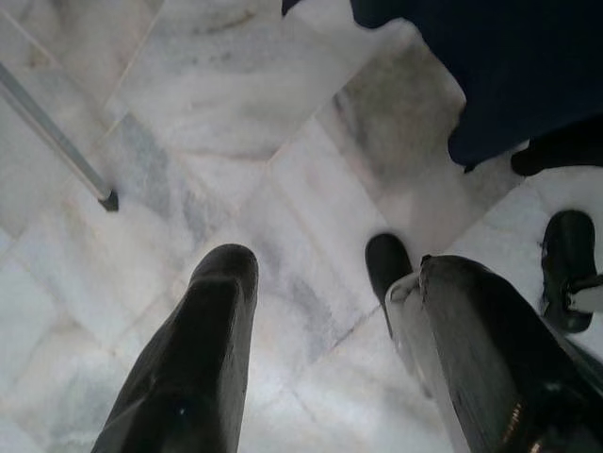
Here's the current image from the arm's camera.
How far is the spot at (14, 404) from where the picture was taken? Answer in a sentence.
It's about 72.8 centimeters away.
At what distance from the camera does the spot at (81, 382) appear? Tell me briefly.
Close to 70.9 centimeters.
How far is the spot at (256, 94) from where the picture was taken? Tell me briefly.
Looks like 63.4 centimeters.
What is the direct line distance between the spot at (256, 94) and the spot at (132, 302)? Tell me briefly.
Straight line: 42.3 centimeters.
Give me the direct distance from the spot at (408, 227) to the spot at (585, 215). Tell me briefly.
Roughly 26.2 centimeters in a straight line.
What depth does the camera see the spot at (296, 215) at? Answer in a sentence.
I'd estimate 63.9 centimeters.
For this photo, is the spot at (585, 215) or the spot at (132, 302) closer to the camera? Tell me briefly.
Looks like the spot at (585, 215).
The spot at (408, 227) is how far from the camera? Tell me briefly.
62.0 centimeters or so.
